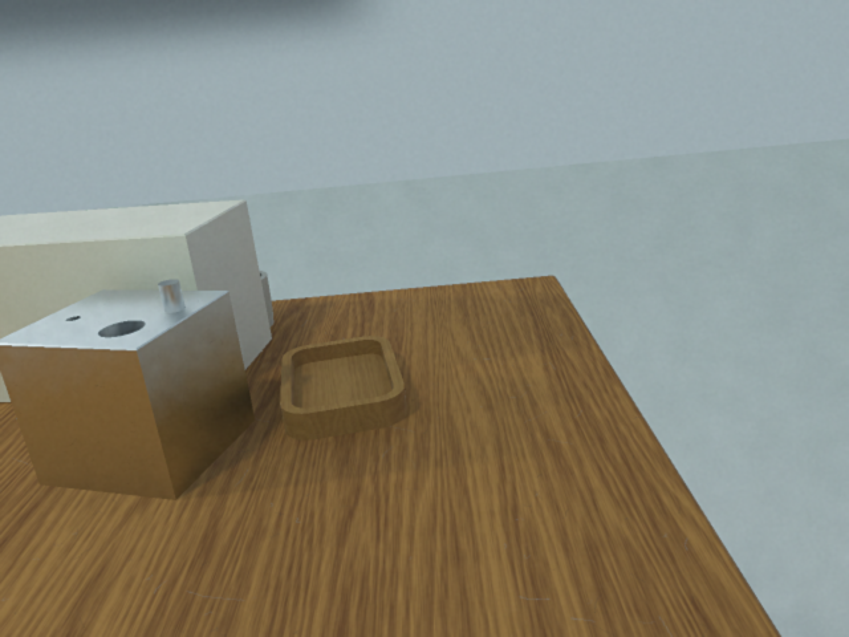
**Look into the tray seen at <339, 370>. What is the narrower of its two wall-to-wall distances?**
2 inches

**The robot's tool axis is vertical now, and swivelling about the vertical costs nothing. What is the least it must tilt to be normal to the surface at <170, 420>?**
90 deg

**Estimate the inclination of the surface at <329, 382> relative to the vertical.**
90 deg

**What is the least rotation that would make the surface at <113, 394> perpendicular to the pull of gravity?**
90 deg

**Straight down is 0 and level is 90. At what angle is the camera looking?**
69 deg

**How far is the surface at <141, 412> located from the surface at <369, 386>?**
4 inches

